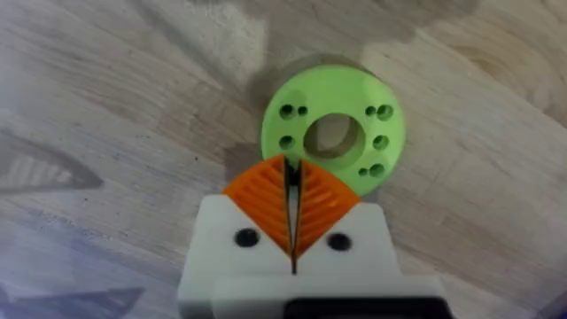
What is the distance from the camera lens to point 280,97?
0.19 m

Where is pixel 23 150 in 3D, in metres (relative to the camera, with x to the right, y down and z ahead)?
(-0.167, -0.003, 0.205)

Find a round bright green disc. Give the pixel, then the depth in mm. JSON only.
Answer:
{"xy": [332, 133], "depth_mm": 212}

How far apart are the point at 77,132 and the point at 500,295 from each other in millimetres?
349

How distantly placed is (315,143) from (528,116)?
0.15m

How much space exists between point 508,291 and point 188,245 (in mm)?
269

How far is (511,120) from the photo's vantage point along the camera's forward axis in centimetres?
21.9

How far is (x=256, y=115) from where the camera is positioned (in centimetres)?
20.7

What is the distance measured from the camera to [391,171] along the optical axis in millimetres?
227

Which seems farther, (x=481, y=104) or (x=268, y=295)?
(x=481, y=104)

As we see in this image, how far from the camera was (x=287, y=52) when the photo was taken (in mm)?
194

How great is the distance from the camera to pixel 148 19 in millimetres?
183

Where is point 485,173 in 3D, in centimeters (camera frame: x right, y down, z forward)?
(14.2, 1.3, 23.2)

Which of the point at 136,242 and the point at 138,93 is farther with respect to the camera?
the point at 136,242

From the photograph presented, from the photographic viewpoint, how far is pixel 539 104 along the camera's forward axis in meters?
0.22

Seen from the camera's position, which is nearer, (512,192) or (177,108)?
(177,108)

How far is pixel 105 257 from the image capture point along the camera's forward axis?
237 mm
